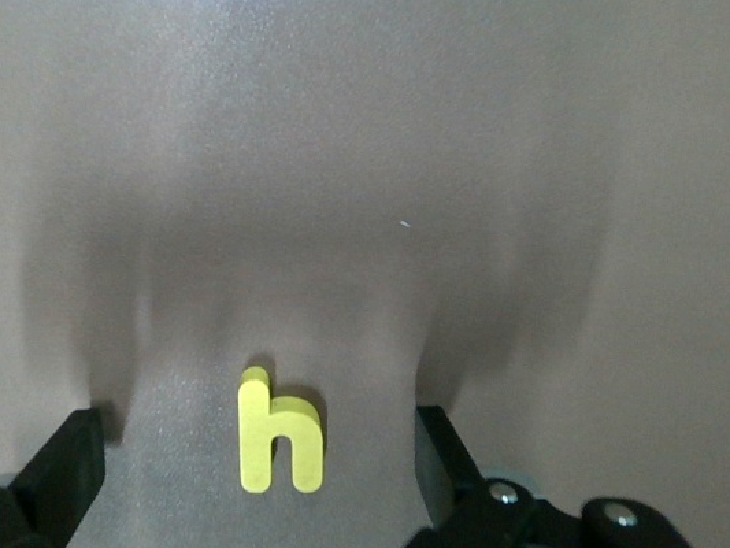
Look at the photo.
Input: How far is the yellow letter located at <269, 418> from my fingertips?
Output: 2.2 centimetres
